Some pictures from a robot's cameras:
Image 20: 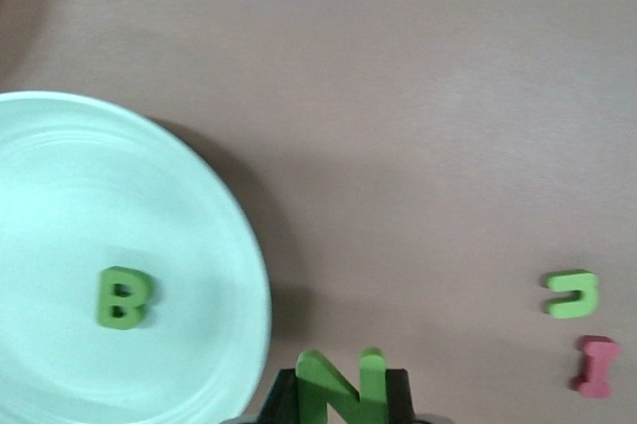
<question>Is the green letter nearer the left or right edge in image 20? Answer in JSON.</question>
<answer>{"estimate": "left"}</answer>
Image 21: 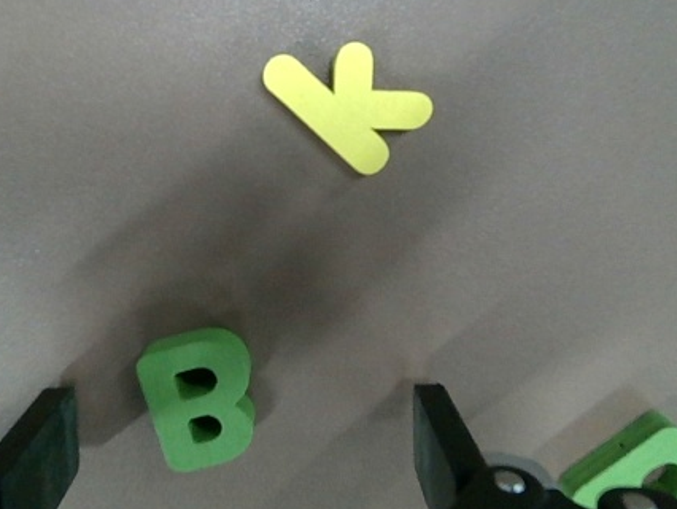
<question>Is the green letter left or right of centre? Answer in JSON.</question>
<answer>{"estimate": "left"}</answer>
